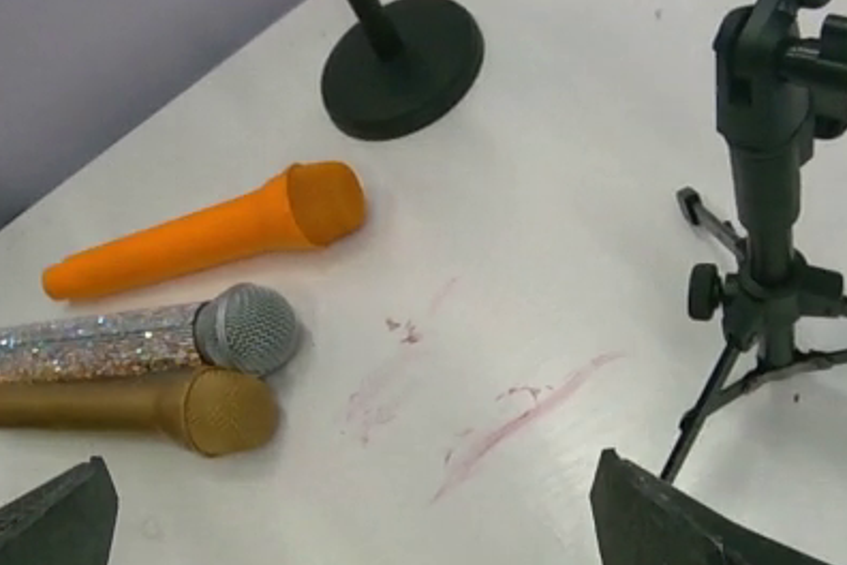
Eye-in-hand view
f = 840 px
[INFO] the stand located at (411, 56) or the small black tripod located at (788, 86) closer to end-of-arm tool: The small black tripod.
